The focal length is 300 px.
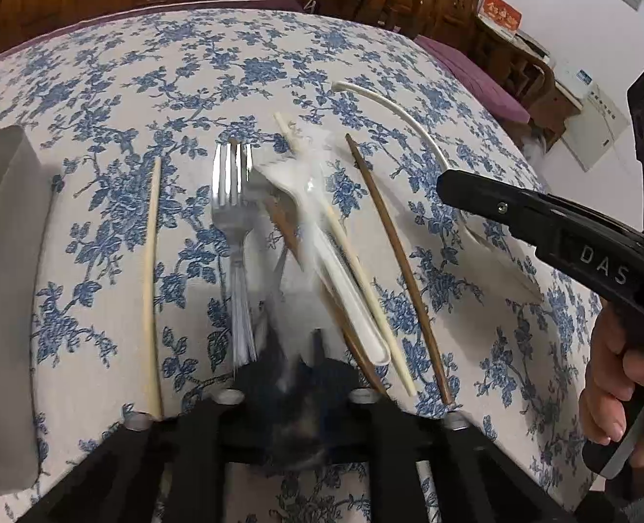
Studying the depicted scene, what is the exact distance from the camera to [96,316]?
118mm

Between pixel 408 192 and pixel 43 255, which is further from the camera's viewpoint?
pixel 408 192

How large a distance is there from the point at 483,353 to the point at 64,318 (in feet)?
0.82

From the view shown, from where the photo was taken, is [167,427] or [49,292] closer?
[167,427]

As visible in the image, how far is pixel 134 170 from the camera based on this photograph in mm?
164

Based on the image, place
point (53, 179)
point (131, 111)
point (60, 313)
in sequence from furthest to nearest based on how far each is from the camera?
point (131, 111), point (53, 179), point (60, 313)

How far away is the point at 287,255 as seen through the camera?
164 millimetres

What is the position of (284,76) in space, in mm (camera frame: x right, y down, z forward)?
(-35, -191, 264)

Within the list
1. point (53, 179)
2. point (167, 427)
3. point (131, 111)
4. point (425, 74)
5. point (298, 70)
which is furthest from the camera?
point (425, 74)

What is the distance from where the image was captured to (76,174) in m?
0.15

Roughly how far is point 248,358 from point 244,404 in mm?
51

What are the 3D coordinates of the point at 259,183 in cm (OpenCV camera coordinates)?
(-3.6, -4.6, 17.0)

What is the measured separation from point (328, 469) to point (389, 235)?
14.3 cm

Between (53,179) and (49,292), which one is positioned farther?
(53,179)

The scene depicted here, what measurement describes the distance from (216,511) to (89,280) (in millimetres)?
140

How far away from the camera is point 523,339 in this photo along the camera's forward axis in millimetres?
188

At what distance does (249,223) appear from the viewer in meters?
0.17

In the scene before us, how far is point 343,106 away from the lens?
0.26m

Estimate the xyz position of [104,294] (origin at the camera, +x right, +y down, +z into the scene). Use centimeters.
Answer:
(-11.2, 1.7, 12.5)

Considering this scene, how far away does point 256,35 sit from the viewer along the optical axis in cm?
31.4

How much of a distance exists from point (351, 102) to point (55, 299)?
29.3cm

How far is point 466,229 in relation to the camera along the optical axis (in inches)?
8.72

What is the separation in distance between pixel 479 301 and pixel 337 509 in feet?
0.53
